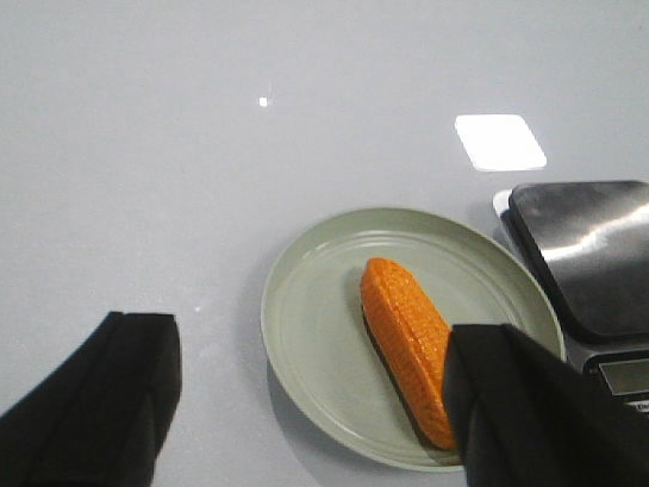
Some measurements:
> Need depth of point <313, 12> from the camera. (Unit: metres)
0.666 m
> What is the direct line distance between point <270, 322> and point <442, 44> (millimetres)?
429 mm
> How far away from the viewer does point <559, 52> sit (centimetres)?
67.5 cm
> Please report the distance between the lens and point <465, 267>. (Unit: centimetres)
43.7 cm
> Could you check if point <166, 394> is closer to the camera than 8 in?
yes
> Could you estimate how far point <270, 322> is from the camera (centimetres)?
37.2 cm
